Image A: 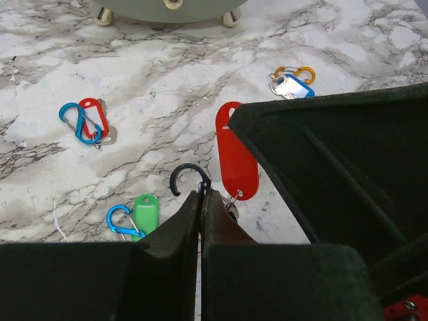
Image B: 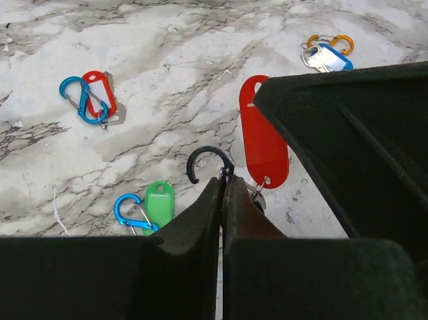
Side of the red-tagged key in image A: left.
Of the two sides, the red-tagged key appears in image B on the left.
